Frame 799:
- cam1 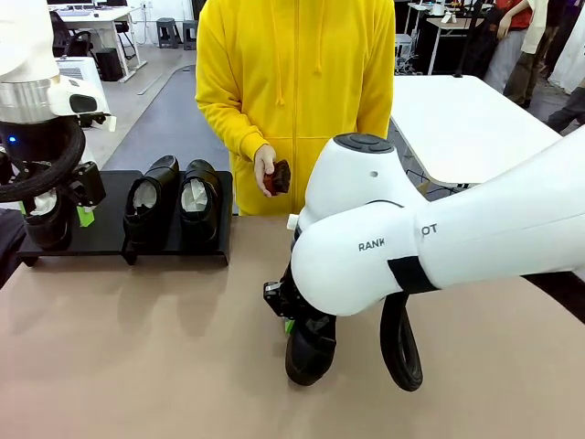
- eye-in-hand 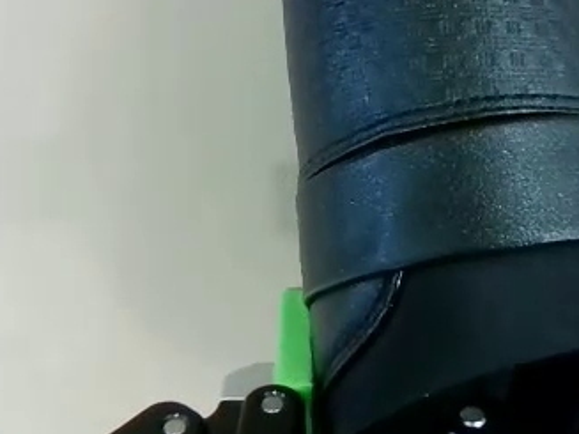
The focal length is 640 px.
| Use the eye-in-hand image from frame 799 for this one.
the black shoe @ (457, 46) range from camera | 9cm |
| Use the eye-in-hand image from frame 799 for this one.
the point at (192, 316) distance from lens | 26cm |
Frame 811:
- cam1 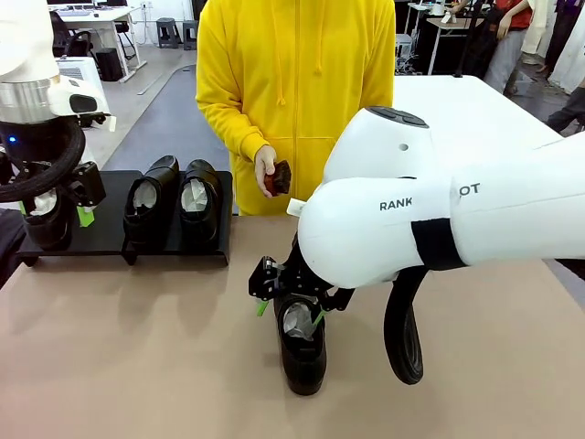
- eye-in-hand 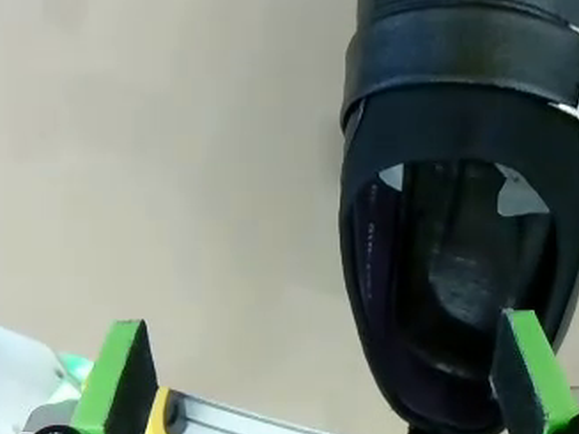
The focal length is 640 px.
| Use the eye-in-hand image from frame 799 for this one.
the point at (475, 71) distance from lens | 9cm |
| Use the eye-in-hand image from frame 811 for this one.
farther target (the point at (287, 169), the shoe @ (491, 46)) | the point at (287, 169) |
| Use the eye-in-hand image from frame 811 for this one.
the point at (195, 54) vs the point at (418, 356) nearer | the point at (418, 356) |
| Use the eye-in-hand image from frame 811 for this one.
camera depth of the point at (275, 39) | 26cm |
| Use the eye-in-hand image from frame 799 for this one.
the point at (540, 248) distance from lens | 8cm |
